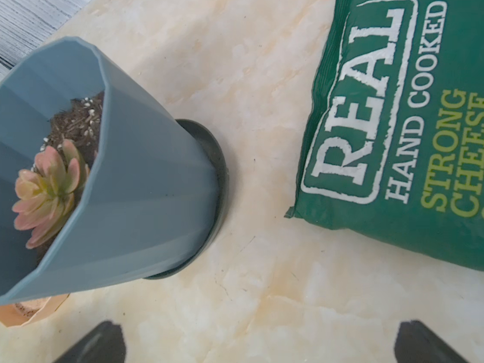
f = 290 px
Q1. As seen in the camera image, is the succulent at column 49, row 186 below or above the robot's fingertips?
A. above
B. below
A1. A. above

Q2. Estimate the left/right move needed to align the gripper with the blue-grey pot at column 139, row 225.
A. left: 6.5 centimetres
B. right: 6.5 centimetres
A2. A. left: 6.5 centimetres

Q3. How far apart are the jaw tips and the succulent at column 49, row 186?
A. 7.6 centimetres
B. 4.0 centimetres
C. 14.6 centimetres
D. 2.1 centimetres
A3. C. 14.6 centimetres

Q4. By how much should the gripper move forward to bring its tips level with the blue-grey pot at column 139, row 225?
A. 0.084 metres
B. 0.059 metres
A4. B. 0.059 metres

